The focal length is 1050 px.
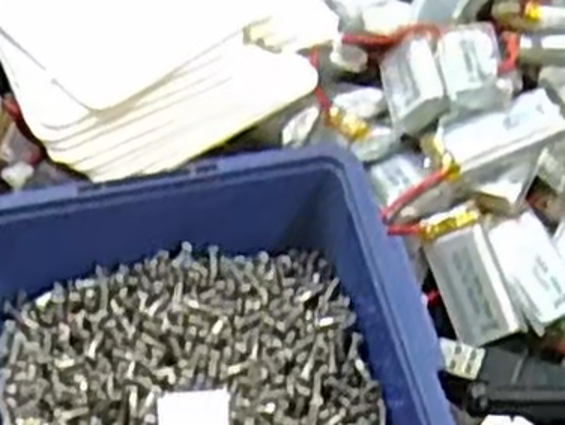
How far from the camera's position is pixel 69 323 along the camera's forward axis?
11.82 inches

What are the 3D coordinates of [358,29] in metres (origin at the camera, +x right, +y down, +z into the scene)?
(0.027, -0.063, 0.370)

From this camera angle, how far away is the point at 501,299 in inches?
12.50

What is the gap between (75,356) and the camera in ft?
0.968

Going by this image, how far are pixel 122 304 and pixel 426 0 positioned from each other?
0.521 ft

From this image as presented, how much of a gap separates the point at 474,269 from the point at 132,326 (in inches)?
4.10

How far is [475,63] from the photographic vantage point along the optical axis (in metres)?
0.345

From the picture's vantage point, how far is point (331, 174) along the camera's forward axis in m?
0.311

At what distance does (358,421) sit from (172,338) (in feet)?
0.199

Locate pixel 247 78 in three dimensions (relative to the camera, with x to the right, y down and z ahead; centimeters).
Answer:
(-1.1, -4.2, 33.6)

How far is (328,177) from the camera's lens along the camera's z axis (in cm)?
31.2

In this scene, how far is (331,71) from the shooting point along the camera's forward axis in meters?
0.368

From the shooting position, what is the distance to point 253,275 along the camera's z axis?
0.309 metres

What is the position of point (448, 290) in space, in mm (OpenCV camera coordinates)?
(51, 24, 321)

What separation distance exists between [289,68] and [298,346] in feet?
0.311

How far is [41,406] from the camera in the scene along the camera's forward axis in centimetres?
28.0

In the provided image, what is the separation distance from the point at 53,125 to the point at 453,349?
5.47 inches
